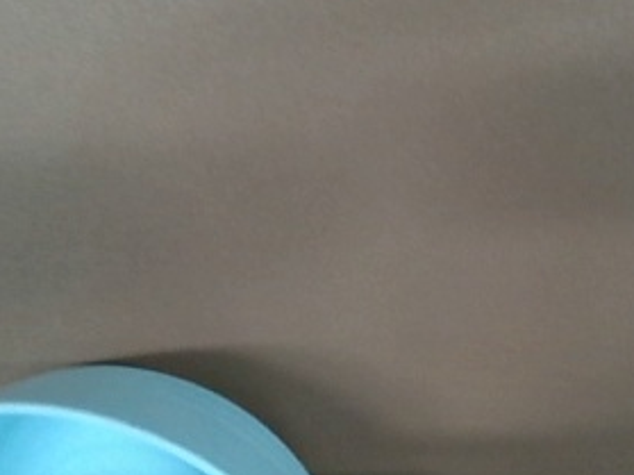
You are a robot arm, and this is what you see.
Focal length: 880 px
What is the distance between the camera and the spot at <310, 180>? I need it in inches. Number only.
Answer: 7.1
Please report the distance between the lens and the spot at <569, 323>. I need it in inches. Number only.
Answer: 7.1
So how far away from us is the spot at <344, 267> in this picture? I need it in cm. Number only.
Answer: 18.3
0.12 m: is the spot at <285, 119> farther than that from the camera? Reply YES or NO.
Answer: YES
